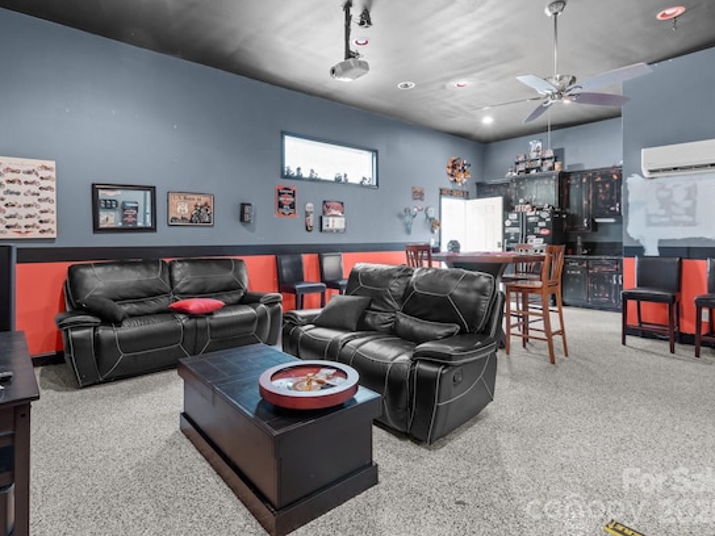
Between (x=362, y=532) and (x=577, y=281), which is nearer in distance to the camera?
(x=362, y=532)

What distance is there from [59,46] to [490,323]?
460cm

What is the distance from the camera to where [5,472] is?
123cm

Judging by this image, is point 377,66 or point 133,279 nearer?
point 133,279

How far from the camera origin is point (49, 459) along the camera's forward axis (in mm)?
2187

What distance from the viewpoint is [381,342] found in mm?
2791

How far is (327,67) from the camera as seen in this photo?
16.2 ft

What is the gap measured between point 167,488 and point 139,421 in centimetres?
89

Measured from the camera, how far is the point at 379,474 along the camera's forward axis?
209cm

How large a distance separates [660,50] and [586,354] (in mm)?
3377

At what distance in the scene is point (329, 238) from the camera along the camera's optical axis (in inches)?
244

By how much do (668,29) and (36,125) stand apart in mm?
6133

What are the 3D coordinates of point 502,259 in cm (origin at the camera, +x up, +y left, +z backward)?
(9, -142, -416)

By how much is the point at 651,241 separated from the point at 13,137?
22.3 feet

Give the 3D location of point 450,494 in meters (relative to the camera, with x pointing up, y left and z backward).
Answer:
(-1.05, -0.42, -1.95)

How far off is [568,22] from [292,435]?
4.45 metres

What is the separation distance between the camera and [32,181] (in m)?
3.71

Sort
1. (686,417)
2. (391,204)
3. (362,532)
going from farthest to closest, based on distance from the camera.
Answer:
(391,204) > (686,417) > (362,532)

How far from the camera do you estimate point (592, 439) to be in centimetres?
251

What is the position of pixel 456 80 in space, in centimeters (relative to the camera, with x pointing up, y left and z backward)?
(244, -128, -546)

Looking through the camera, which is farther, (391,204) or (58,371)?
(391,204)

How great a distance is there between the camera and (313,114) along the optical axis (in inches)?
233

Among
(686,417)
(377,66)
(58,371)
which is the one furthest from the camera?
(377,66)
